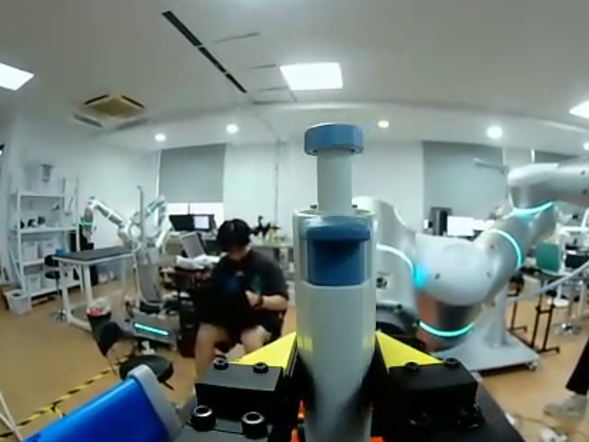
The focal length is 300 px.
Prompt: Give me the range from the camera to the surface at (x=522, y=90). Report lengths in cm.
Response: Roughly 253.8 cm from the viewpoint.

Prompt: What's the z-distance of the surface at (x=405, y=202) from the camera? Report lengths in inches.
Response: 202.2 in.

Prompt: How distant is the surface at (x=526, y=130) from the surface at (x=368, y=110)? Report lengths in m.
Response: Best guess: 2.704 m.

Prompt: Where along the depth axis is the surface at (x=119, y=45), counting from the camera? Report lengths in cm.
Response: It's about 199.7 cm away.

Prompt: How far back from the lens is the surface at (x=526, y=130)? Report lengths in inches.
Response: 143.9 in from the camera.

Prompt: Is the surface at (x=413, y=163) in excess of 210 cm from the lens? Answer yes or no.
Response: Yes

